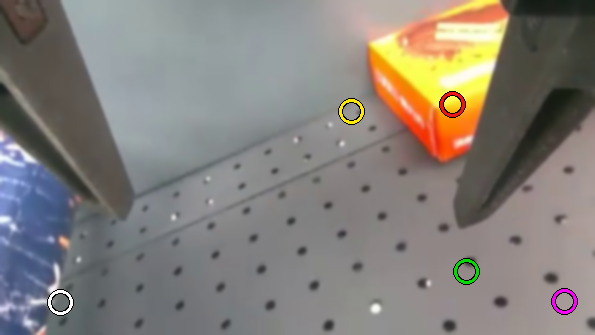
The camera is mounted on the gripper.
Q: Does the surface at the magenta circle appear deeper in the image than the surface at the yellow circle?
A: no
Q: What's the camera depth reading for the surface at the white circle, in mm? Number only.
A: 270
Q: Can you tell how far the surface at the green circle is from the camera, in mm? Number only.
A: 184
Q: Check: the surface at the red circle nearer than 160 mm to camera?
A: no
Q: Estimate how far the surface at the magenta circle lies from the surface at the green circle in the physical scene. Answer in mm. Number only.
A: 40
